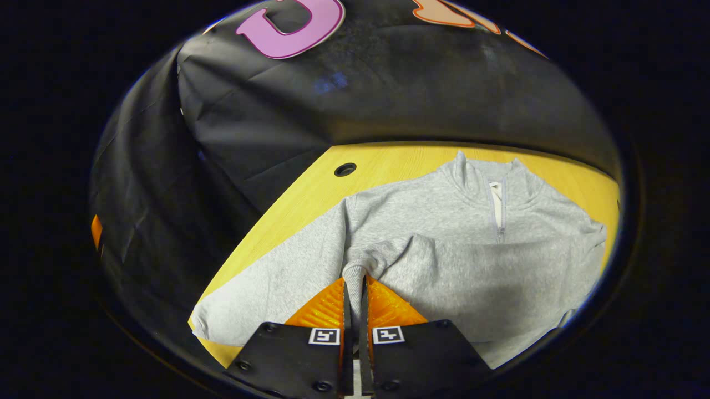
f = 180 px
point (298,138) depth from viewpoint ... 399 mm
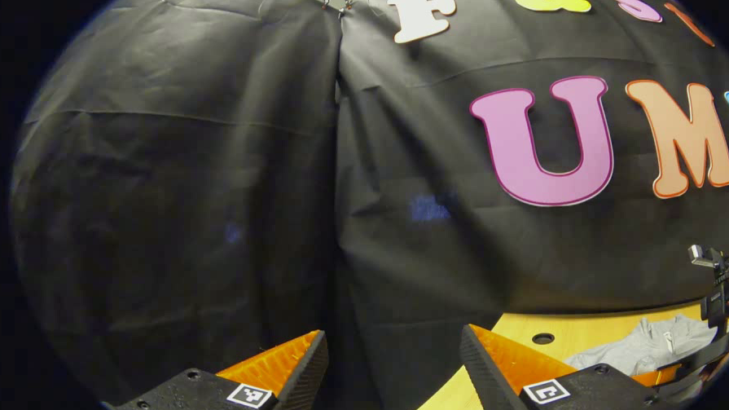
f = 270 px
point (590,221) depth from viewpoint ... 417 mm
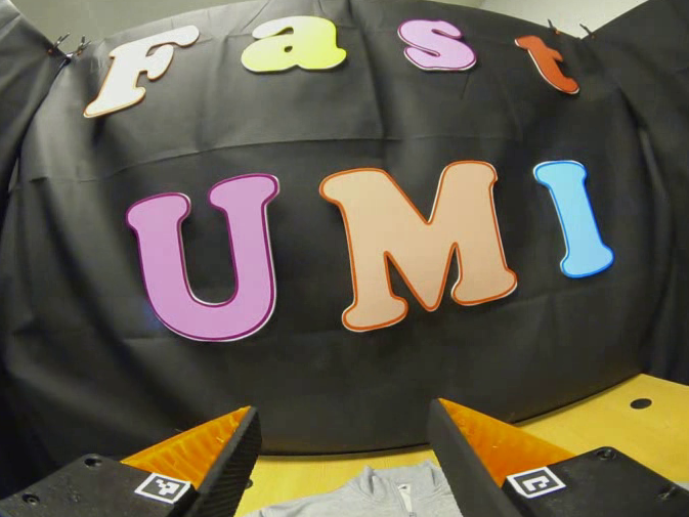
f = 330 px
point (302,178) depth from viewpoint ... 558 mm
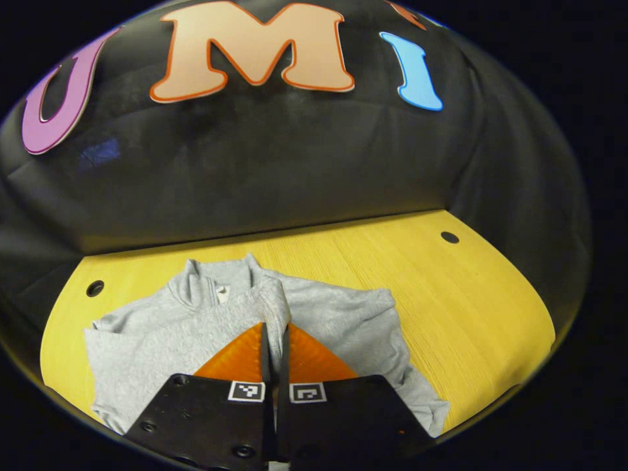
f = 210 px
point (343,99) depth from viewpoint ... 318 mm
